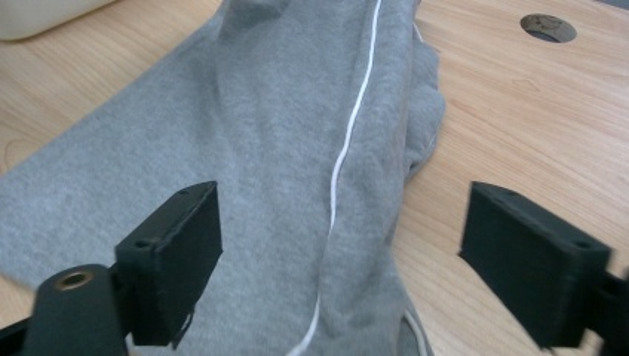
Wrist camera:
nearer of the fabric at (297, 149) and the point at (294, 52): The fabric at (297, 149)
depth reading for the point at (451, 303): 6.4 inches
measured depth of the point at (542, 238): 2.6 inches
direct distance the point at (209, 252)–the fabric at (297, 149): 4.4 inches
